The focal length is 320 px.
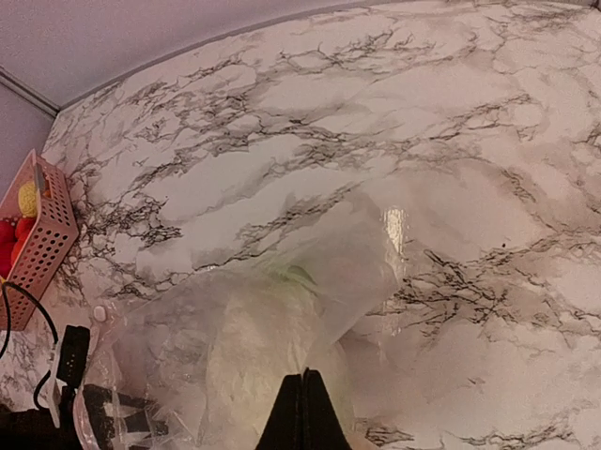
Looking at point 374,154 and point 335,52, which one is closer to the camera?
point 374,154

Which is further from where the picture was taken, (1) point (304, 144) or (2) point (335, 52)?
(2) point (335, 52)

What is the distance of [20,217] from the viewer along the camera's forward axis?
49.6 centimetres

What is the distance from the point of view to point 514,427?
0.178 m

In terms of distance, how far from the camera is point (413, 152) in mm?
282

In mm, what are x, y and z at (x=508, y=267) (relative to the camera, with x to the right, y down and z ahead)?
(174, 37, 221)

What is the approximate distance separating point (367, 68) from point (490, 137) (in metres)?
0.155

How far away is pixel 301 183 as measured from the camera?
1.029ft

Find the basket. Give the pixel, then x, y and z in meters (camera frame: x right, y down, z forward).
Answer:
(42,234), at (-0.365, 0.018, 0.374)

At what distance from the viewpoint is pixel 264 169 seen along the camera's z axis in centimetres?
33.6

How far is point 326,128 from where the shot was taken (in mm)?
324

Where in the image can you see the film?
[357,262]

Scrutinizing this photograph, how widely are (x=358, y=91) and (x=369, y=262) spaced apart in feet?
0.604

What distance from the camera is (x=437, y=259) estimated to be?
9.69 inches

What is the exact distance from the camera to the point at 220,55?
0.435 m

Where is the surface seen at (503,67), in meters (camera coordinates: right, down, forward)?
(0.226, -0.167, 0.270)

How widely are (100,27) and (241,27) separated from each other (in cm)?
27.4

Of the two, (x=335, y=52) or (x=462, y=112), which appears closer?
(x=462, y=112)

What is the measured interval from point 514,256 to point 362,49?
28.1 cm
